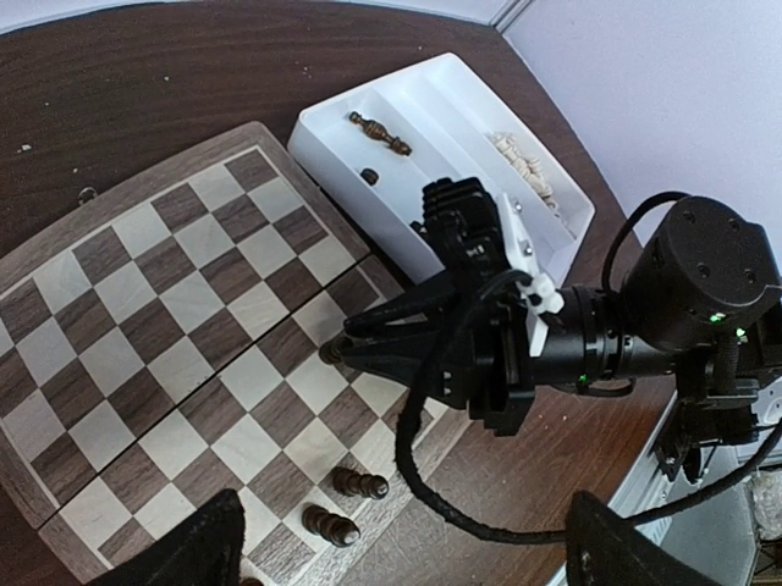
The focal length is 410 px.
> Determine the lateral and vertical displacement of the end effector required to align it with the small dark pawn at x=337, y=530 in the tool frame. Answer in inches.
Left 1.3 in and down 3.4 in
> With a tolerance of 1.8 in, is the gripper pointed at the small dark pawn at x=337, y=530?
No
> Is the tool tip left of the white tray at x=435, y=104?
Yes
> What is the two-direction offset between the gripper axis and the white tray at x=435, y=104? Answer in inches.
Right 1.3 in and up 4.6 in
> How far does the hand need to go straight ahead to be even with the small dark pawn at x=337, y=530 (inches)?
2.2 in
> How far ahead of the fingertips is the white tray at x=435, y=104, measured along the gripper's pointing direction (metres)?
0.414 m
